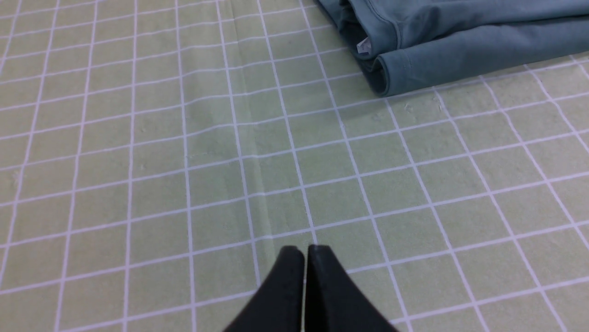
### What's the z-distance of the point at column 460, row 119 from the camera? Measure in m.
~0.372 m

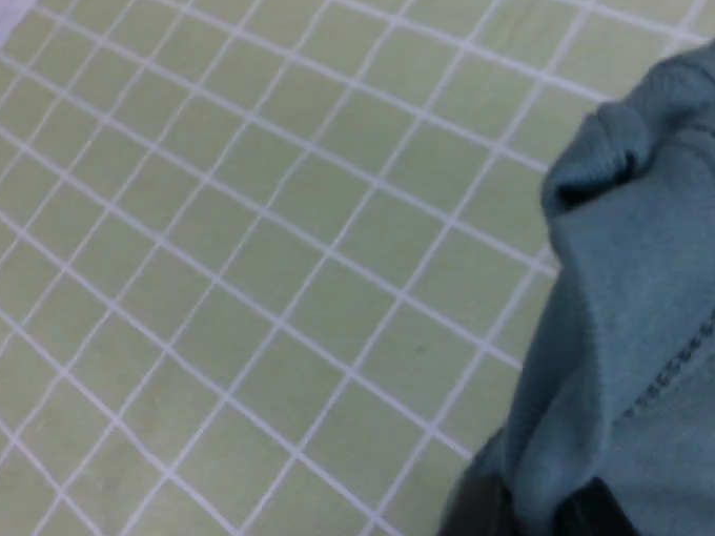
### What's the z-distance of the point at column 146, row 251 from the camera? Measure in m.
~0.573 m

